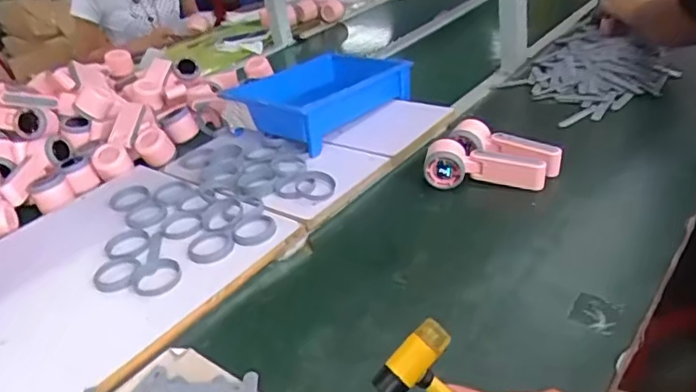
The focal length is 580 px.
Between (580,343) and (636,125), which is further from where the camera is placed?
(636,125)

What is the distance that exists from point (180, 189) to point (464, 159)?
1.447 ft

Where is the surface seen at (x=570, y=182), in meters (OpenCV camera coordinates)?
(0.303, -0.018, 0.792)

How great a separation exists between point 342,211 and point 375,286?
0.168m

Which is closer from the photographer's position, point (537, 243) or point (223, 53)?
point (537, 243)

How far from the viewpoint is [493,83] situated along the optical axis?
1.082 m

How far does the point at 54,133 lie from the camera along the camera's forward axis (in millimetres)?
1058

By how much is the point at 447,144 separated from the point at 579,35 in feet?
1.807

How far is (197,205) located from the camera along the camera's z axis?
0.842 meters

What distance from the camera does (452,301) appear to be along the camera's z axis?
0.637 metres

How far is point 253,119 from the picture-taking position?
989mm

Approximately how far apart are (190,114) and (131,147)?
0.483ft

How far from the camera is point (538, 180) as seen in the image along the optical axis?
2.603 feet

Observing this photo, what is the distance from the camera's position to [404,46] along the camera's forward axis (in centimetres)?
142.7

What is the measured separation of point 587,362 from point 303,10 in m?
1.569

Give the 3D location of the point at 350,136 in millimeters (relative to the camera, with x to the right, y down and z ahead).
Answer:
(4, -108, 1049)

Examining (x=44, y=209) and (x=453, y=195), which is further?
(x=44, y=209)

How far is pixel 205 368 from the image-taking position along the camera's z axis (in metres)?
0.607

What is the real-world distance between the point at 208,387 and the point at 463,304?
11.03 inches

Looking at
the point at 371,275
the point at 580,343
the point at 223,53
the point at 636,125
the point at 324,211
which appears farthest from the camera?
the point at 223,53

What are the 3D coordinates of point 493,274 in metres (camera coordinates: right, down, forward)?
(0.167, 0.090, 0.668)

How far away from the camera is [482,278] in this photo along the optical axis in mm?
663

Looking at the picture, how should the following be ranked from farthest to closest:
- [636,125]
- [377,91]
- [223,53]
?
[223,53] > [377,91] > [636,125]
